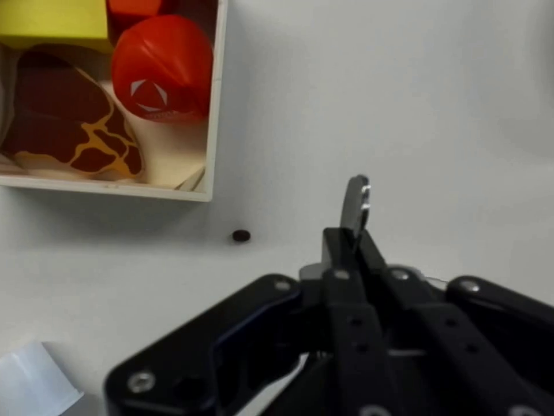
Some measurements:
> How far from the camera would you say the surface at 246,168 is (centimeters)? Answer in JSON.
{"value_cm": 28.2}
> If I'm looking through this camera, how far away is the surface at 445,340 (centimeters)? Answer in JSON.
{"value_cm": 9.2}
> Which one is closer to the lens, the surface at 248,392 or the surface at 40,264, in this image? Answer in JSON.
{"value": "surface at 248,392"}
